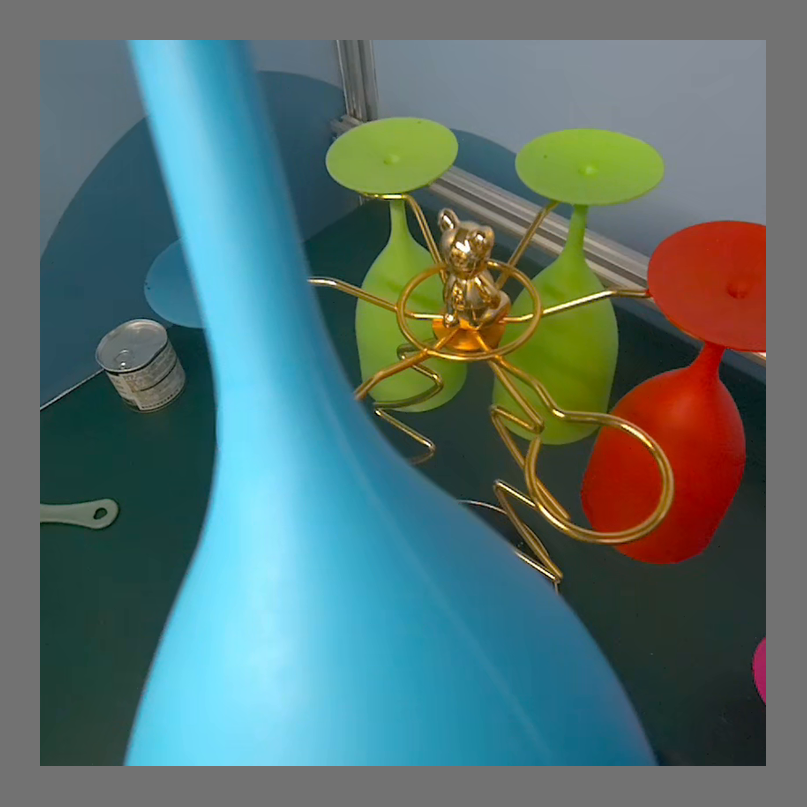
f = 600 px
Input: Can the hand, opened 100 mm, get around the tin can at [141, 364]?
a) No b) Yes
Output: b
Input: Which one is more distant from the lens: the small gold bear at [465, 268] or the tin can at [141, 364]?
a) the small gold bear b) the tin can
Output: b
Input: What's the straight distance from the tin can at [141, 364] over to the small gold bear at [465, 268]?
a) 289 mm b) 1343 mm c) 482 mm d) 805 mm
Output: c
